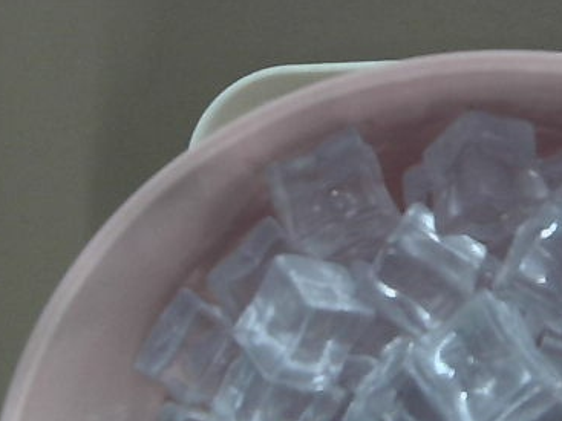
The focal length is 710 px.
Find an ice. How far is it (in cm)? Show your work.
Pixel: (305, 317)
Edge pixels: (270, 379), (336, 265)
Apparent span = sqrt((336 - 270)**2 + (379 - 265)**2) = 132 px
Real span ~ 3.1 cm
Distance = focal length * real span / apparent span = 710 * 3.1 / 132 = 16.7 cm
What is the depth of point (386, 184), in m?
0.175
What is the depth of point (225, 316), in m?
0.175
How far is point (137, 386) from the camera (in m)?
0.177
